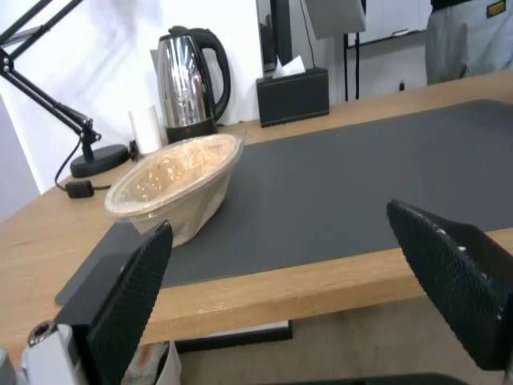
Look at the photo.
quick check: the tan bowl or the kettle closer to cam?
1: the tan bowl
2: the kettle
1
3 inches: is the tan bowl wider than that?
1: Yes
2: No
1
